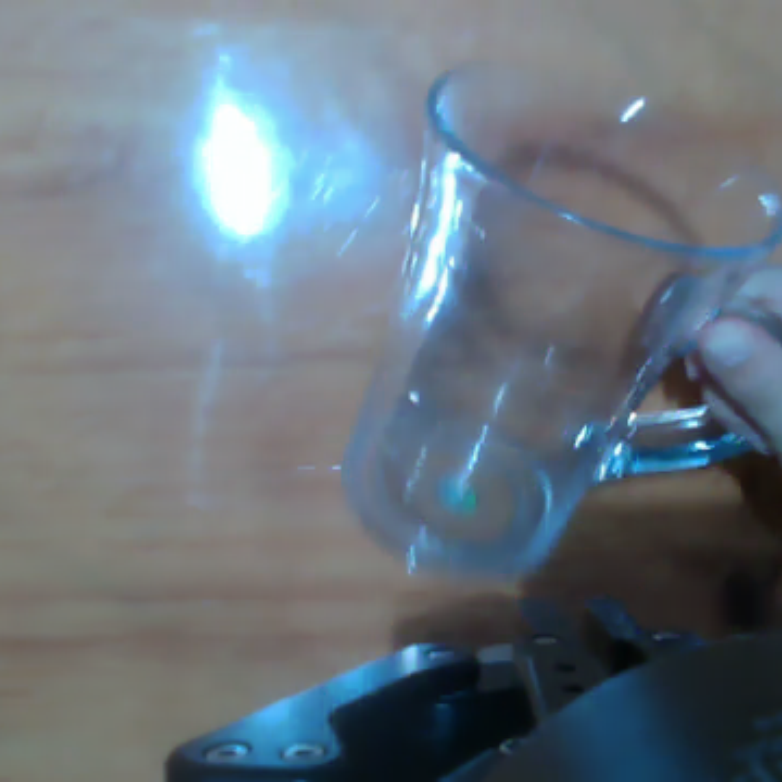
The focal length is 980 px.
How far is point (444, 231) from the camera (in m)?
0.34
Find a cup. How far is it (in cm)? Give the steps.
Location: (598, 218)
Edge pixels: (517, 575), (629, 88)
Span in the image = sqrt((629 - 517)**2 + (575 - 88)**2) = 500 px
Real span ~ 17.4 cm
Depth = focal length * real span / span in the image = 980 * 17.4 / 500 = 34.1 cm
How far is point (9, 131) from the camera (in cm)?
33.3
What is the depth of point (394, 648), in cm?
34.9
